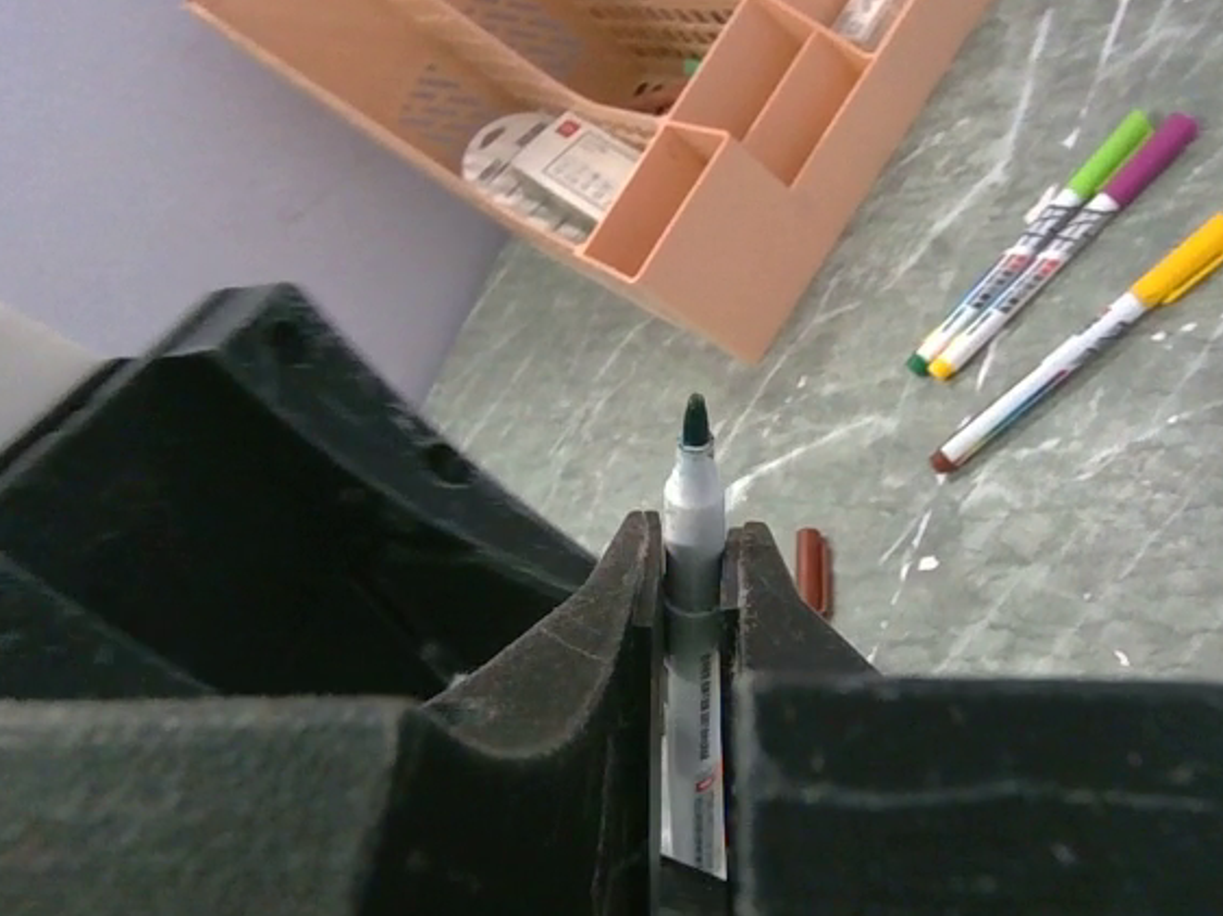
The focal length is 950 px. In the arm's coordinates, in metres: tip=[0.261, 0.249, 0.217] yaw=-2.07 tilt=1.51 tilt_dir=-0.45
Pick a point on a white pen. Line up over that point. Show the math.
White pen: pixel (693, 490)
Spot straight below the gripper: (1185, 798)
Error right in the picture ≈ 0.015 m, ignoring height (the point only appears left of the landing spot because of the viewpoint)
Error up in the picture ≈ -0.007 m, ignoring height (the point only appears above the landing spot because of the viewpoint)
Picture right, in the arm's axes = (cos(yaw), sin(yaw)) = (cos(-2.07), sin(-2.07)) = (-0.479, -0.878)
Picture up, in the arm's axes = (-sin(yaw), cos(yaw)) = (0.878, -0.479)
Move = error right × picture right + error up × picture up = 0.015 × (-0.479, -0.878) + (-0.007) × (0.878, -0.479) = (-0.013, -0.010) m
New position = tip + move = (0.261, 0.249) + (-0.013, -0.010) = (0.248, 0.239) m
Length of the move = √((-0.013)² + (-0.010)²) = 0.016 m
Lined up before the move (within 0.02 m)? 0.016 < 0.02, so yes
